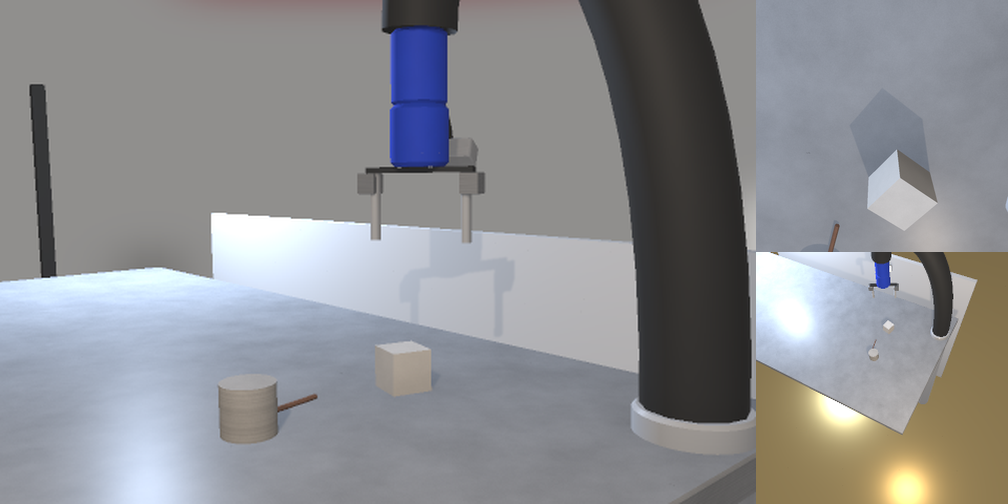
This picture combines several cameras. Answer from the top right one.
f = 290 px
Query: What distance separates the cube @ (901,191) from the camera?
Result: 219 mm.
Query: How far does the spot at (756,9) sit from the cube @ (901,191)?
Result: 163 mm.
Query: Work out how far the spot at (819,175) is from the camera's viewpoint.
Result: 259 mm.
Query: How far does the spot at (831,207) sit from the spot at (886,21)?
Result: 177 mm.
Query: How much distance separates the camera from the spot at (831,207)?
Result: 278 mm.
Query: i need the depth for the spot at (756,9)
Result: 194 mm.
